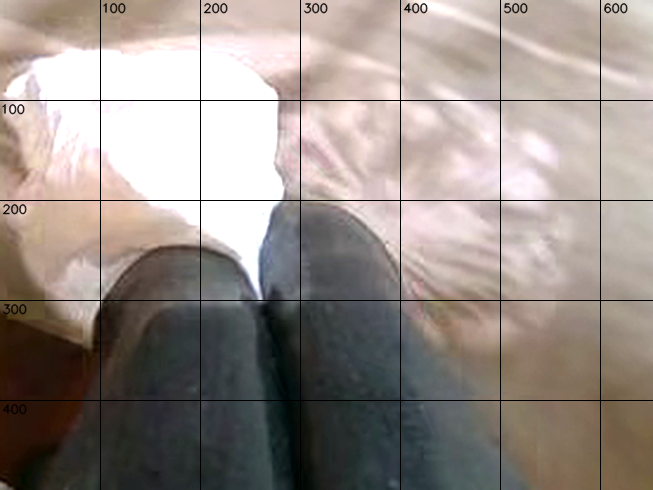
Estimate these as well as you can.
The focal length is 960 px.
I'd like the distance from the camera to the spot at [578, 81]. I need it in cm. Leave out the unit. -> 26.1
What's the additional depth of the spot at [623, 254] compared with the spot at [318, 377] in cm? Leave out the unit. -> 20.2
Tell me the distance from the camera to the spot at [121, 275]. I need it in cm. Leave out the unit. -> 9.0
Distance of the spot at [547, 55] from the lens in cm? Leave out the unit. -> 26.0
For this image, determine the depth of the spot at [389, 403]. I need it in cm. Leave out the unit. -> 6.3
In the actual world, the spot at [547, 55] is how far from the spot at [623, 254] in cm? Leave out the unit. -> 5.8
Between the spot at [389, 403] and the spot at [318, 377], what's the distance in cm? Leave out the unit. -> 0.6
